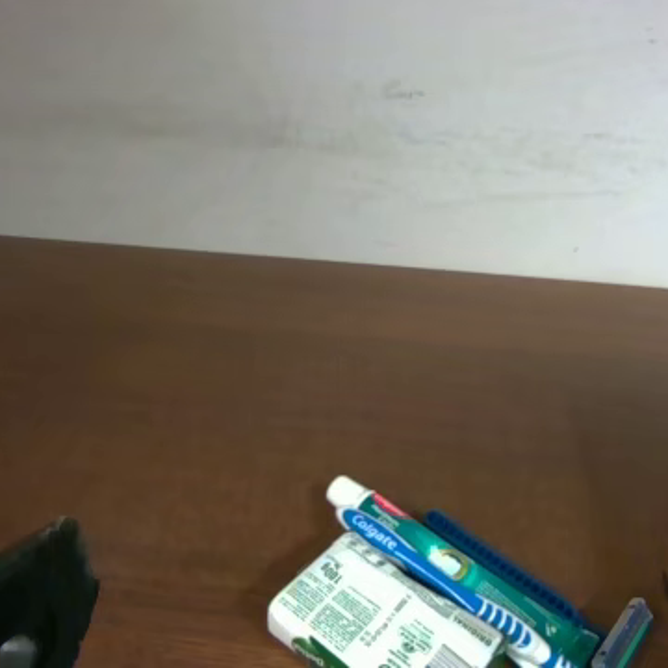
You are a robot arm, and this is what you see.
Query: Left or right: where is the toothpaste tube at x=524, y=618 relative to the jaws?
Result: That's right.
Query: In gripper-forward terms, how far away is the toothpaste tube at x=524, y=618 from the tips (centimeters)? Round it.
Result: 11 centimeters from the fingertips.
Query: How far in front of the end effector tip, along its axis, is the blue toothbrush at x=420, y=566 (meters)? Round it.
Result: 0.13 meters more.
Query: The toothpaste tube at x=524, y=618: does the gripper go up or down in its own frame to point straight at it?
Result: You'd move down.
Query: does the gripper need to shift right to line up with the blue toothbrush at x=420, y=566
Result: Yes
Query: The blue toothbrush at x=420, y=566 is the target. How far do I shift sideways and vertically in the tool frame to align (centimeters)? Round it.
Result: It's 2 centimeters right and 14 centimeters down in the gripper's frame.
